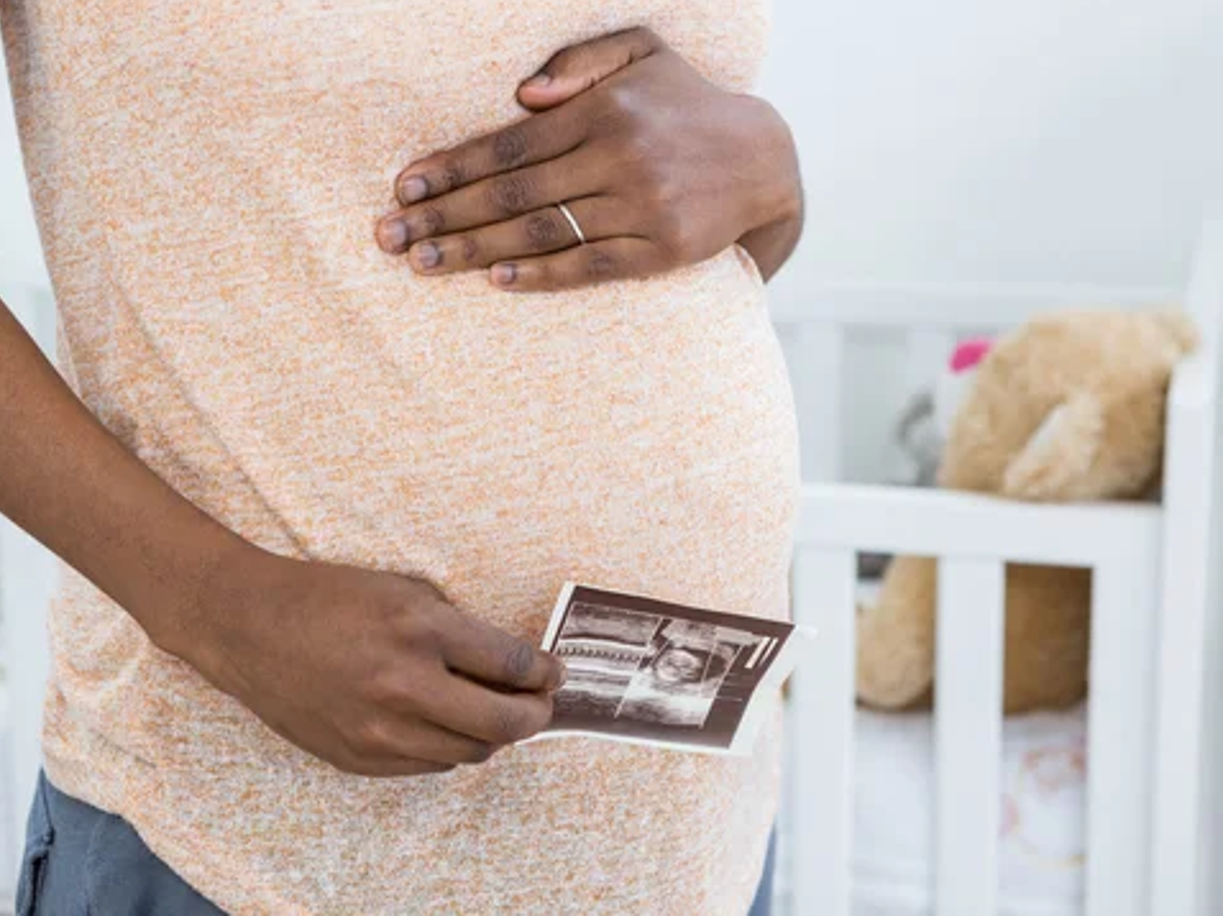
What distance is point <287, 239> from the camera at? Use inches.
Depth: 41.3 in.
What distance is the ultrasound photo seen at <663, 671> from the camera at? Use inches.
Depth: 42.9 in.
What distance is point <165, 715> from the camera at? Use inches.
Depth: 43.0 in.
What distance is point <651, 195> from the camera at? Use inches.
Depth: 43.2 in.
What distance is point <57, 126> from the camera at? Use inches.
Depth: 42.4 in.
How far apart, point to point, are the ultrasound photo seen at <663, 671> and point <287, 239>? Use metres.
About 0.235 m.
